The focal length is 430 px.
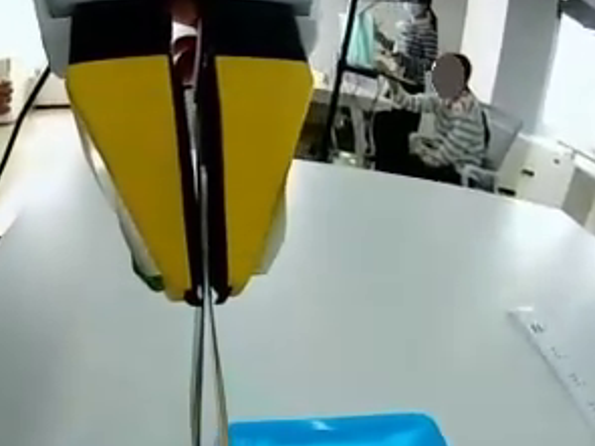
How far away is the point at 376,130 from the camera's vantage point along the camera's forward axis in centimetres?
247.5

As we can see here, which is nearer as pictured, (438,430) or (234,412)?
(438,430)

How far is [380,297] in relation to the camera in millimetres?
422

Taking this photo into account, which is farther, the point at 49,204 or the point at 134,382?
the point at 49,204

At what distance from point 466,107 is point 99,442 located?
90.93 inches

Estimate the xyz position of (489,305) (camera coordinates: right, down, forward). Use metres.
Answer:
(0.226, 0.087, 0.455)

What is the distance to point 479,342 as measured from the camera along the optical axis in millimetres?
386

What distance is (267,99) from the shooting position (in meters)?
0.081

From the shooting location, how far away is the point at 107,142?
2.74 inches

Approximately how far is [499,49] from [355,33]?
2.589 meters

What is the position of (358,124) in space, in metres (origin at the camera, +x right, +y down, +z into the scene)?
(0.353, -0.561, 2.369)

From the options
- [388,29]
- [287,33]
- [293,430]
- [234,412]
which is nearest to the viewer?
[287,33]

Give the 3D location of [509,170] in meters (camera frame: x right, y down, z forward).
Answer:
(1.913, -0.515, 3.487)

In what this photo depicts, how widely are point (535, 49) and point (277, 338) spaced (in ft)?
15.117

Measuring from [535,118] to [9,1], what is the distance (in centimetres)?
545.2

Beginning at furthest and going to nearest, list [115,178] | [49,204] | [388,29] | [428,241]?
[388,29] → [428,241] → [49,204] → [115,178]

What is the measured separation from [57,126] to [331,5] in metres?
2.781

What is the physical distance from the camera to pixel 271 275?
0.416 meters

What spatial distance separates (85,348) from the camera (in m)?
0.272

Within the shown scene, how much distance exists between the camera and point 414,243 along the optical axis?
0.565m

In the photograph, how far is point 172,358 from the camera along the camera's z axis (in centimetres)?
28.6

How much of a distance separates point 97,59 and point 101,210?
445 mm
